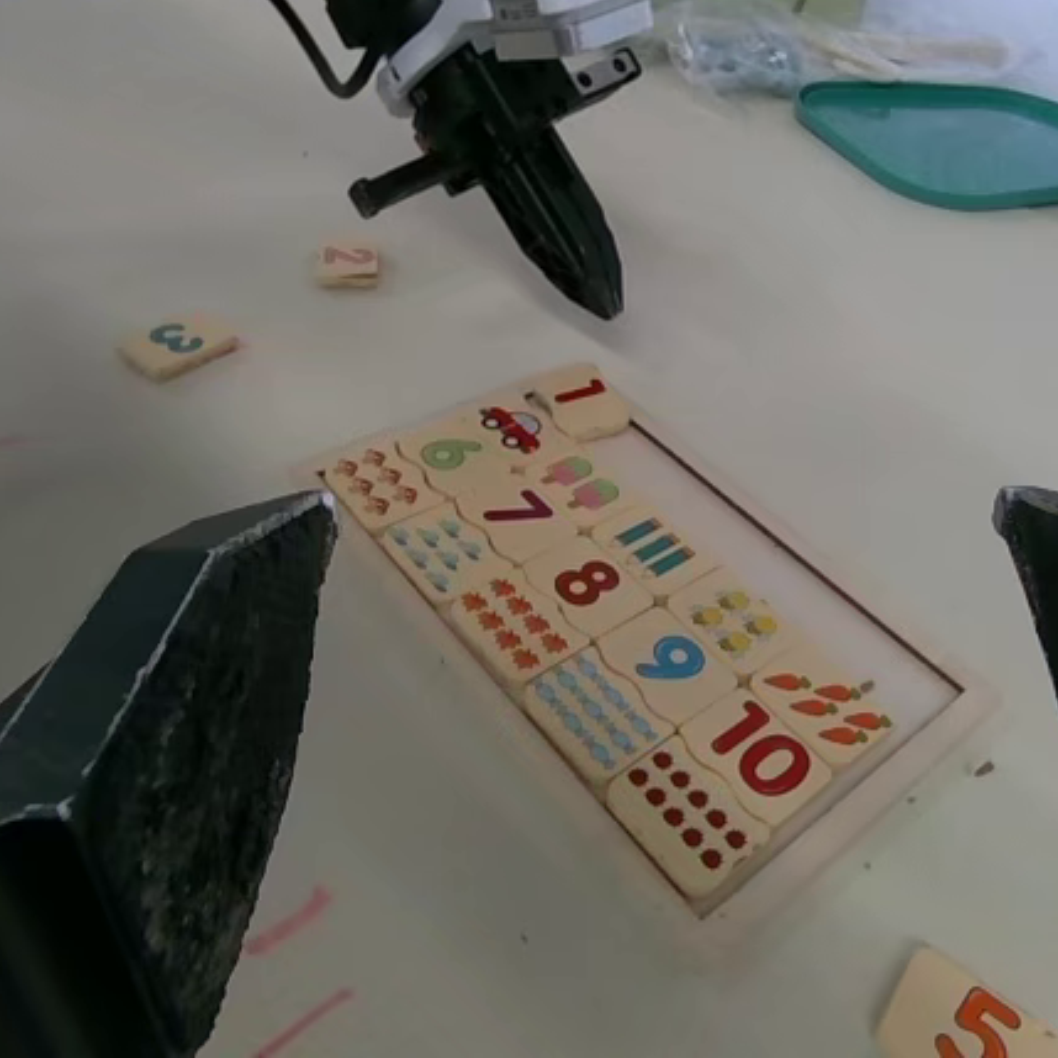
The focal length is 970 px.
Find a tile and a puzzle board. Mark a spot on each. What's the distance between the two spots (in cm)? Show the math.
Tile: at (669, 800), depth ≈ 24.6 cm
Puzzle board: at (726, 718), depth ≈ 26.8 cm
Difference in the image plane ≈ 2.3 cm
Depth difference = 26.8 − 24.6 = 2.2 cm
Total distance = √(difference in the image plane² + depth difference²) = √(2.3² + 2.2²) = 3.2 cm
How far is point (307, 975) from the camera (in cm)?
20.7
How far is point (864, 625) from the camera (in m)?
0.303
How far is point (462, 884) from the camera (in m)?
0.226
